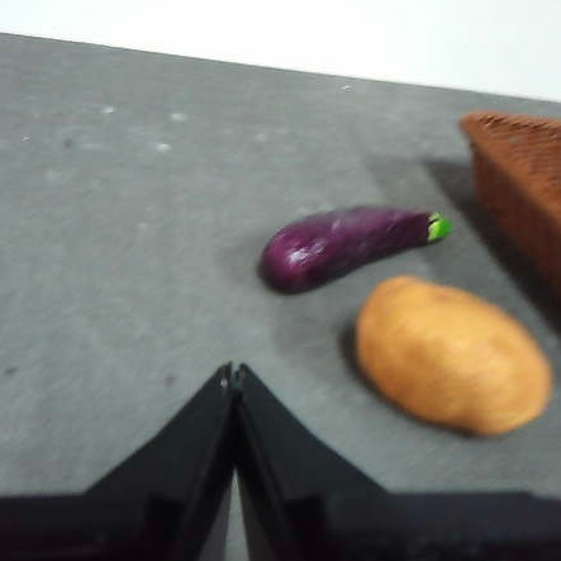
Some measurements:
By how much should the gripper move forward to bring its tips level with the purple eggplant in millimetres? Roughly is fine.
204
Should the TCP slide left or right to align with the basket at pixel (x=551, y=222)?
right
Looking down from my wrist, is the purple eggplant off to my left? Return a boolean.
False
